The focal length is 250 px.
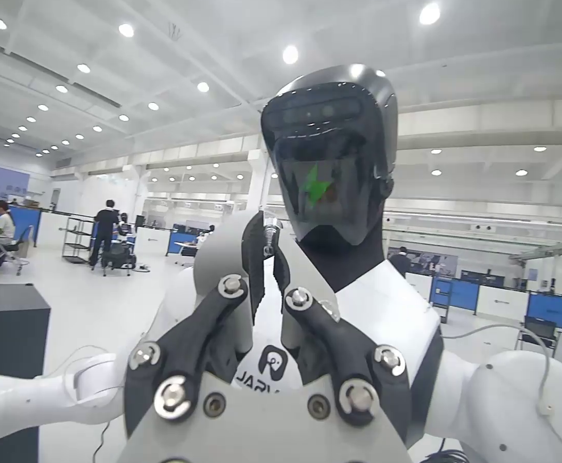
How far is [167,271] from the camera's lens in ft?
18.75

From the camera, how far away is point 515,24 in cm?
300.2

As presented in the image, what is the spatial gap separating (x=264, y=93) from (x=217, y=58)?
1.13 meters

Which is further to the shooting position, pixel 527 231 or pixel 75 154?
pixel 75 154

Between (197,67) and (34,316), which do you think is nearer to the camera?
(34,316)

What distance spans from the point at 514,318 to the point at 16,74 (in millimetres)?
12015

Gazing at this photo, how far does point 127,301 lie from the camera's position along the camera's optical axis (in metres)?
3.56

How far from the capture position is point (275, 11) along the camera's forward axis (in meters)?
3.33

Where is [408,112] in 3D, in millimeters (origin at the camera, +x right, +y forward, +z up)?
(2577, 5021, 2400)

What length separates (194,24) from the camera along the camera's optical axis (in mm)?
3559

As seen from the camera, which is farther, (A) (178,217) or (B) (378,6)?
(A) (178,217)

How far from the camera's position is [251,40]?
3799mm

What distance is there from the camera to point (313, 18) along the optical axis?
11.103 feet

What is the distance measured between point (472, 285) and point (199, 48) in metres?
7.87

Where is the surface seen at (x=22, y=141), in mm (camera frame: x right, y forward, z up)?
(-7472, 6259, 2629)

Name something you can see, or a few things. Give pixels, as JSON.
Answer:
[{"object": "bolt", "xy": [269, 234]}]

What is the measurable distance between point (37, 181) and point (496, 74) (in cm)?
1052.6

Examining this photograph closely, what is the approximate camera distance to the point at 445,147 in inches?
210.66
